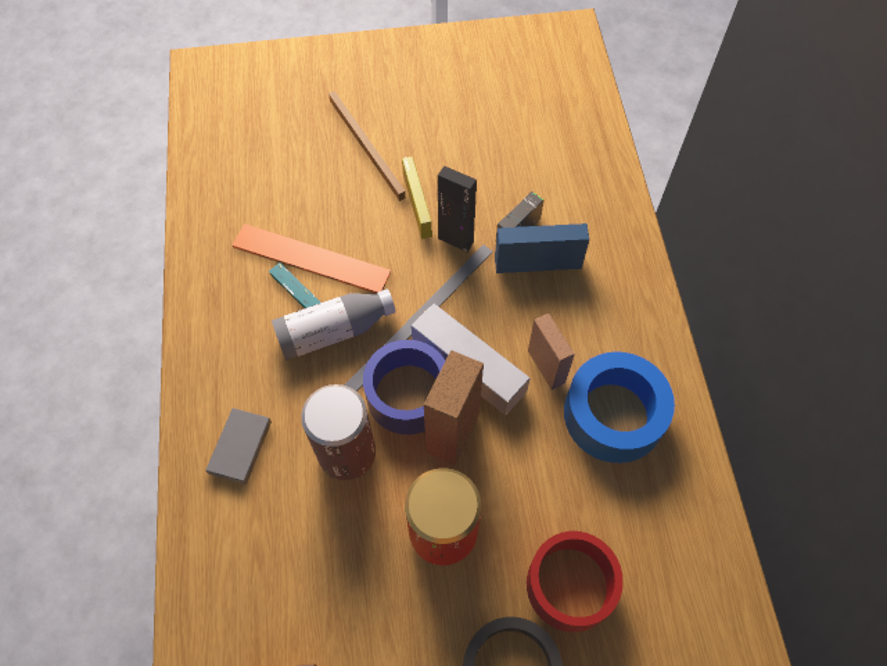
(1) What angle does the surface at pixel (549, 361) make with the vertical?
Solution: 0°
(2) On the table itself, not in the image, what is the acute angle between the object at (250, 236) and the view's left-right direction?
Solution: 20°
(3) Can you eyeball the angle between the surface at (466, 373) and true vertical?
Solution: 90°
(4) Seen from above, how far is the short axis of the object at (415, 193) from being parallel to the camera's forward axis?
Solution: 76°
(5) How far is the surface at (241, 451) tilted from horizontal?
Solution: 0°
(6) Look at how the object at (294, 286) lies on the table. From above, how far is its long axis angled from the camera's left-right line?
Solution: 46°
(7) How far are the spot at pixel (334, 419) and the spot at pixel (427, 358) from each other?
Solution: 6 in
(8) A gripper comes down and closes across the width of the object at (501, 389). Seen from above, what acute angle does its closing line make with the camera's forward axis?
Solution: 41°
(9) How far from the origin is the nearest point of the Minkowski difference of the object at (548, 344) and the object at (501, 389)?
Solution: 1 in
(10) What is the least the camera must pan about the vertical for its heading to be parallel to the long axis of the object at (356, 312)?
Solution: 68°
